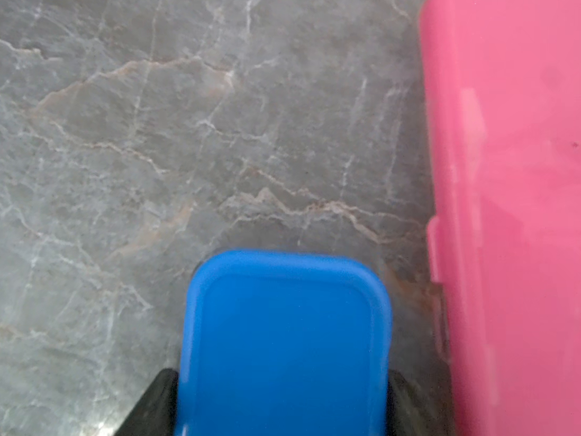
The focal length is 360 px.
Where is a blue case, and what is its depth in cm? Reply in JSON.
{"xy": [288, 320], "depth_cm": 7.9}
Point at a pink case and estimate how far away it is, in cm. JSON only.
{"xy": [545, 227], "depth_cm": 8.1}
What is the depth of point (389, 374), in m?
0.091
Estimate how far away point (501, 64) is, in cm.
8.5
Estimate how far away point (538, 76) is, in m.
0.085
